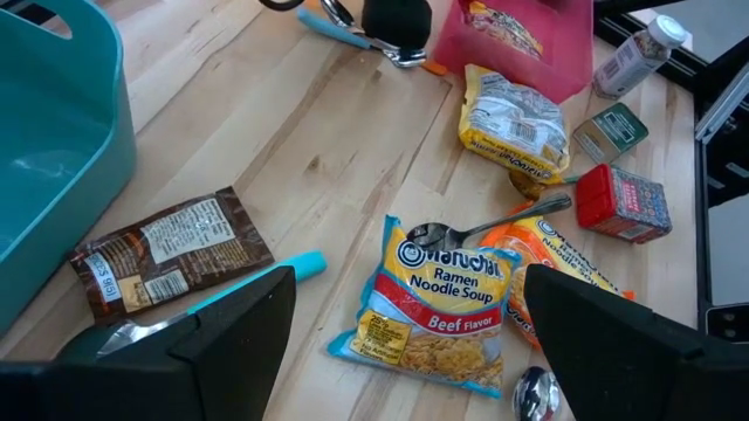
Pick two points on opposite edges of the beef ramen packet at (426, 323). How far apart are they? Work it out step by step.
True size ~ 9.7 cm
Edge pixels: (413, 373), (446, 251)
Size in pixels = sqrt((446 - 413)**2 + (373 - 251)**2) = 126 px
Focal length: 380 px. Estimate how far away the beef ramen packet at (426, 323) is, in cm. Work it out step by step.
Depth = focal length * true size / size in pixels = 380 * 9.7 / 126 = 29.3 cm
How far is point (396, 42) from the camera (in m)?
0.36
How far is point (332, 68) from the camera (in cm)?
41.9
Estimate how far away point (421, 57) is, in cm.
45.2
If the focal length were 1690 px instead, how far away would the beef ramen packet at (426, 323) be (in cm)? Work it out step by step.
Depth = focal length * true size / size in pixels = 1690 * 9.7 / 126 = 130.1 cm
